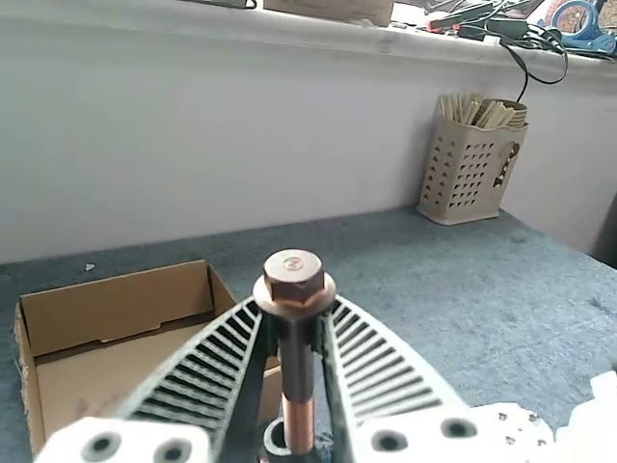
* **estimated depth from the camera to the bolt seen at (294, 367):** 5.1 in
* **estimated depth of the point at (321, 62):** 20.7 in
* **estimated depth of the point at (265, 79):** 19.8 in
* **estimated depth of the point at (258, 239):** 22.2 in
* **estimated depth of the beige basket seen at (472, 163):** 25.4 in
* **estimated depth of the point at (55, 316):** 13.5 in
